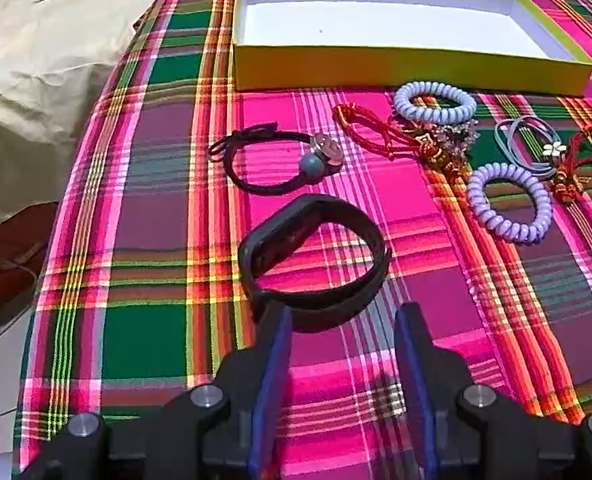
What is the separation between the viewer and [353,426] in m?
0.145

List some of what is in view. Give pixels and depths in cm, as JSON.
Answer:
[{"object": "black rubber wristband", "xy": [313, 261], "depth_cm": 18.9}]

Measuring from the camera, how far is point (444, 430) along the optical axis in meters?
0.072

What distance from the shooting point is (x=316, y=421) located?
14.6cm

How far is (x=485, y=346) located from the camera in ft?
0.528

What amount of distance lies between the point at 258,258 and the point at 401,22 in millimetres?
265

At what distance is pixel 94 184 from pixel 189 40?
158mm

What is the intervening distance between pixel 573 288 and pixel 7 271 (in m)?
0.837

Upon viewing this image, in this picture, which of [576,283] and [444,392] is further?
[576,283]

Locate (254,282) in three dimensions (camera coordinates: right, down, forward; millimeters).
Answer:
(-17, 17, 169)

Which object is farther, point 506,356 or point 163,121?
point 163,121

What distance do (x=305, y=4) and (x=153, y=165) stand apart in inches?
8.96

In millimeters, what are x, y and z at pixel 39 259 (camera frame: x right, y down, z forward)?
(-487, 46, 682)

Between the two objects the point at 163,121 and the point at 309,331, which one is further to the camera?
the point at 163,121

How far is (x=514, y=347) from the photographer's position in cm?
15.9

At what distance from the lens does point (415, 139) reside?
226 millimetres

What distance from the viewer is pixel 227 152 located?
220mm

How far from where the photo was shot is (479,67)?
0.250 m
